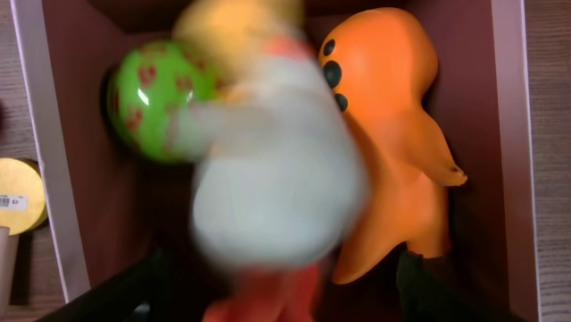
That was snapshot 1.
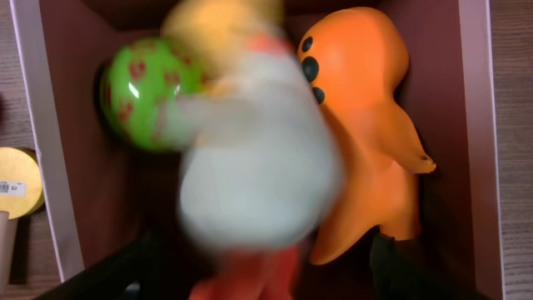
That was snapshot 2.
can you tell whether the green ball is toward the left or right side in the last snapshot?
left
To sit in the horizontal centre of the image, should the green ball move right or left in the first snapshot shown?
right
